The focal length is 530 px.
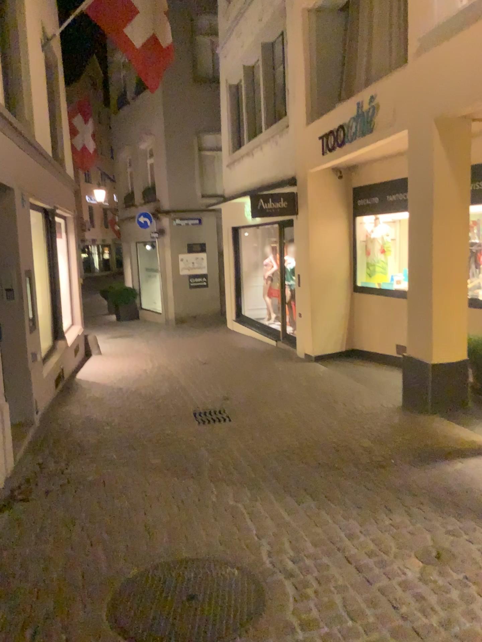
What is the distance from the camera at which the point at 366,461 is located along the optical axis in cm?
408

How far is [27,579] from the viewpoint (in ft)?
8.66

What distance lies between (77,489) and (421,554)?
2300 millimetres

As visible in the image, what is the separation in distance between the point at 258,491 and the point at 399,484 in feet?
3.13

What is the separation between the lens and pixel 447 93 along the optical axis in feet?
14.7

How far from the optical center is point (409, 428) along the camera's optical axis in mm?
4730

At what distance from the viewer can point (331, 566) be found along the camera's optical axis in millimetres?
2672

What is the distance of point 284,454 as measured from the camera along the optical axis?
4.35m

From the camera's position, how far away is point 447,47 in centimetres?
438

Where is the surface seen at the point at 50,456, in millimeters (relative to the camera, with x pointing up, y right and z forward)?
(-1174, -1561, 4398)

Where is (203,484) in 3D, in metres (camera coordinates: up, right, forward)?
(-1.21, -0.26, 3.80)

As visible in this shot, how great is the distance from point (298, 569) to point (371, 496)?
3.21 ft

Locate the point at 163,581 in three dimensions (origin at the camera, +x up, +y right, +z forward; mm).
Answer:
(-1303, -373, 2598)

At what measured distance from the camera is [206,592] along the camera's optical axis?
2.51 m

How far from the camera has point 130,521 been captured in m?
3.23
